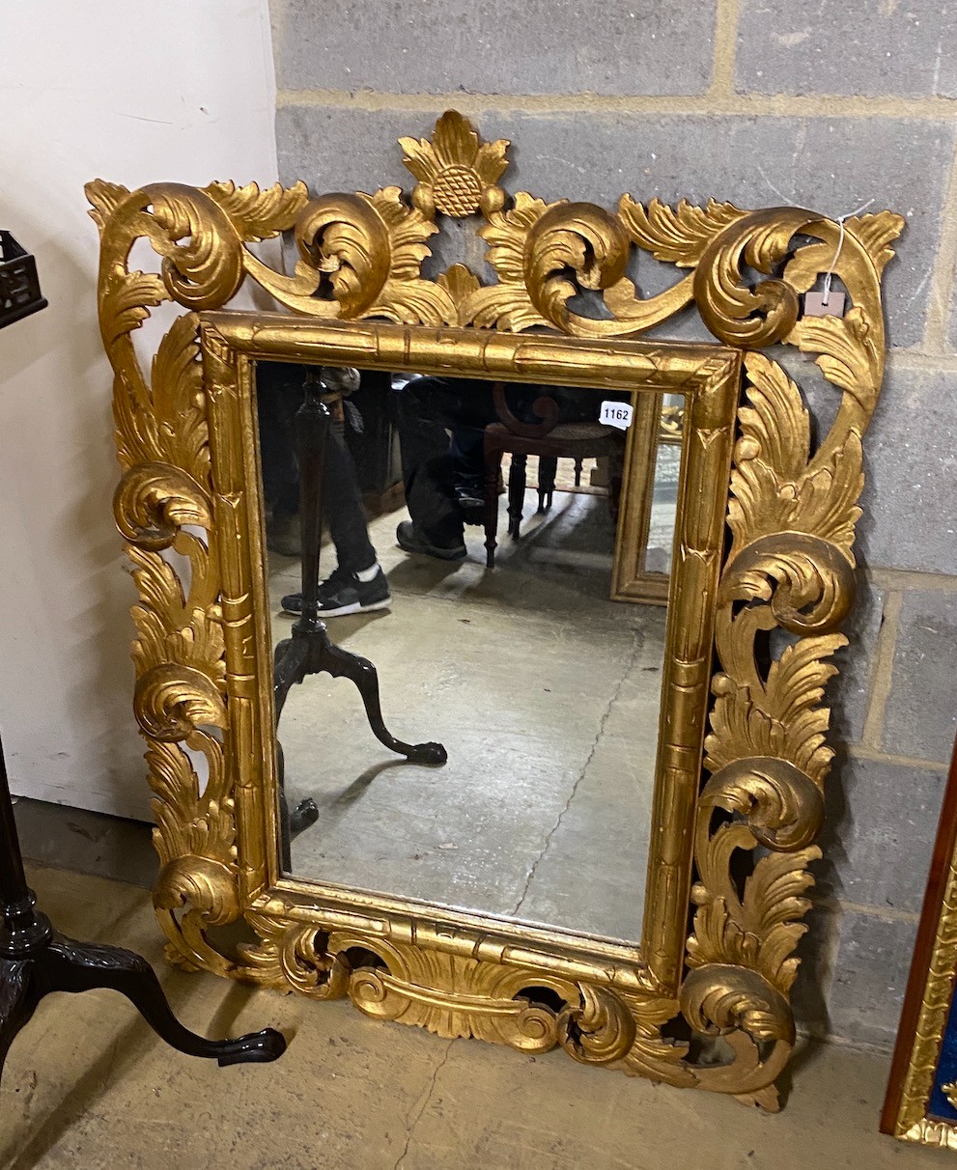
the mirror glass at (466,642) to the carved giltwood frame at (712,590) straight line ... 0.29 m
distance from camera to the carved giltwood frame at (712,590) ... 1.68 m
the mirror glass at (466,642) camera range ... 1.80 m
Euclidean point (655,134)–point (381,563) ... 0.53 m
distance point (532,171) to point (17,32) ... 0.63 m
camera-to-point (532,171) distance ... 1.65 m
